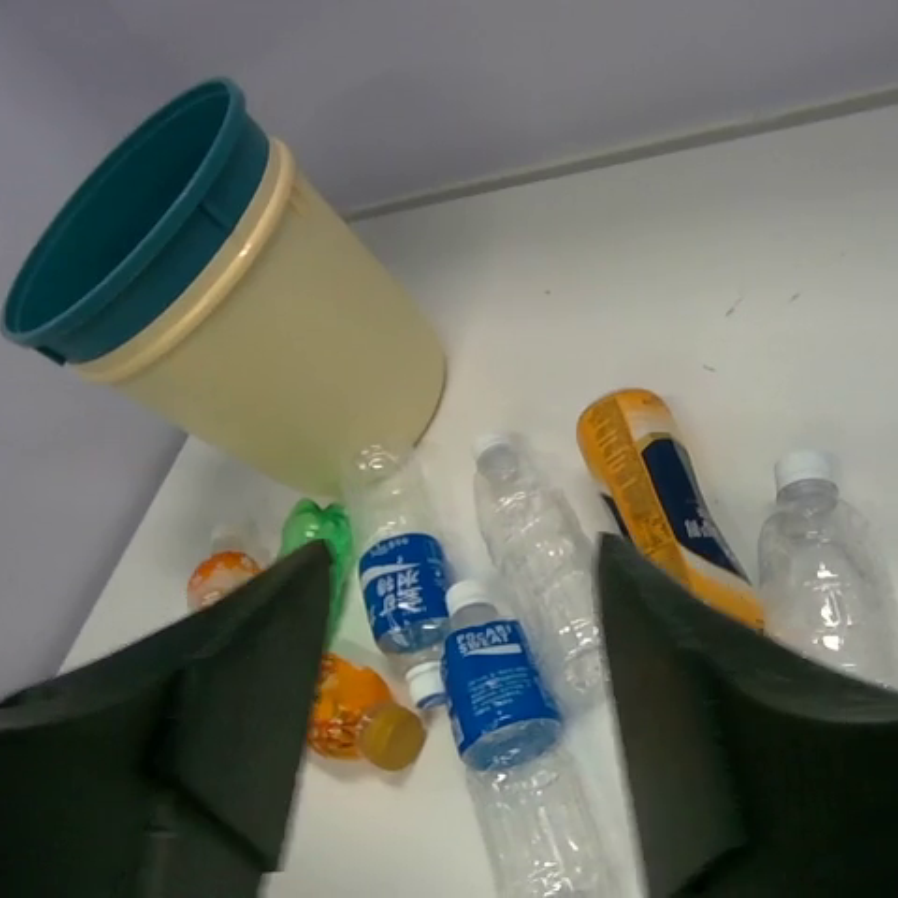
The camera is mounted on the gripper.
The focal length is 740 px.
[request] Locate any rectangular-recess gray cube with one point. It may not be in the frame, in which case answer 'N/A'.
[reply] N/A
